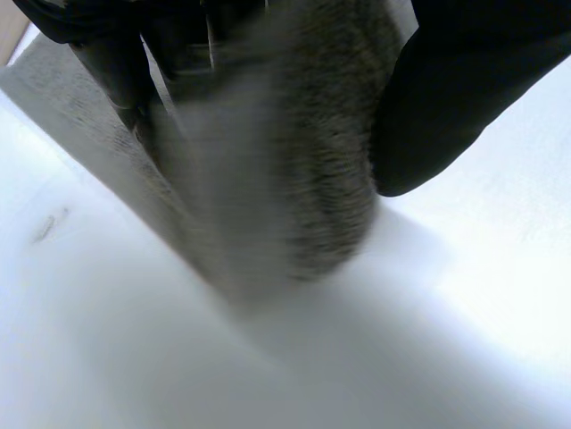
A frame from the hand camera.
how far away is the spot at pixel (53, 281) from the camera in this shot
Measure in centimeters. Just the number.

22.0

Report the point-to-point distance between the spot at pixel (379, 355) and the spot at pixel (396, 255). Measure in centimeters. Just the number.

4.9

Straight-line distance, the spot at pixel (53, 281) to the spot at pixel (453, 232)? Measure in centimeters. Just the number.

23.7

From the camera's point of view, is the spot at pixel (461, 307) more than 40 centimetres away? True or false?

false

